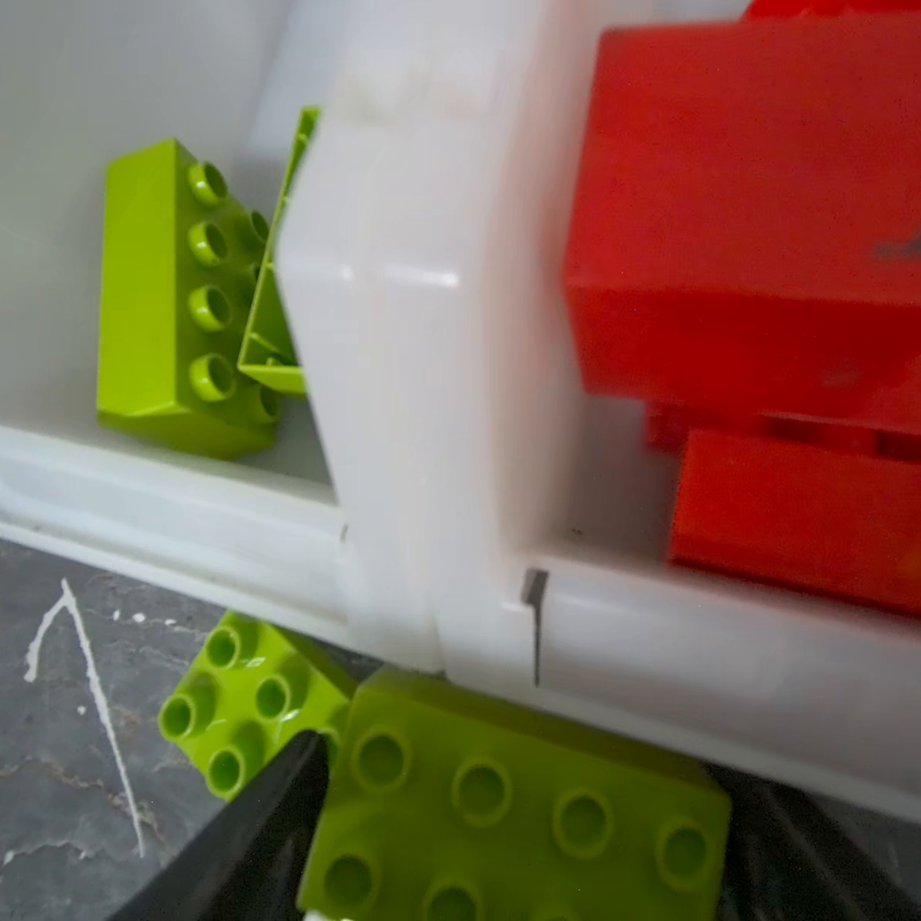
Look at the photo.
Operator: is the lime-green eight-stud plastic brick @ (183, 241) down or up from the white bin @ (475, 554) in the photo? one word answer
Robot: up
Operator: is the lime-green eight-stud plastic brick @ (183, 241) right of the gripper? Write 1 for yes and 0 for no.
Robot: 0
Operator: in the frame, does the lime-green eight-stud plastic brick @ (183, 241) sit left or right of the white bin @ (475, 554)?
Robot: left
